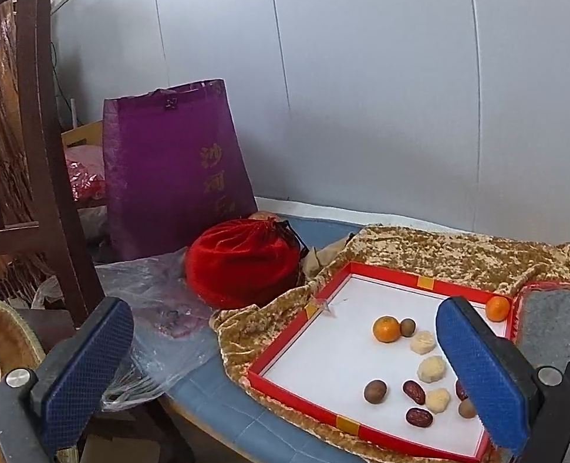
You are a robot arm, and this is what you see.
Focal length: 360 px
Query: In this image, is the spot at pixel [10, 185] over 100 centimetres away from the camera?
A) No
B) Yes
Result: A
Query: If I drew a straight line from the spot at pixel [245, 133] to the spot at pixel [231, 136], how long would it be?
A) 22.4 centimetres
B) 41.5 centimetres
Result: A
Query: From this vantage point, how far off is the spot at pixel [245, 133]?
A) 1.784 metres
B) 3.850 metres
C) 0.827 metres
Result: C
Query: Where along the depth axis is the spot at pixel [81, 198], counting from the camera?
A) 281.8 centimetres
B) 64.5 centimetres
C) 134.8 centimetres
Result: B
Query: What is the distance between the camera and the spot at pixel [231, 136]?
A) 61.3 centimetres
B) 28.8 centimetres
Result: A
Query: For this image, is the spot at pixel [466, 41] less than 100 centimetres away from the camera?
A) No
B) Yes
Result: B
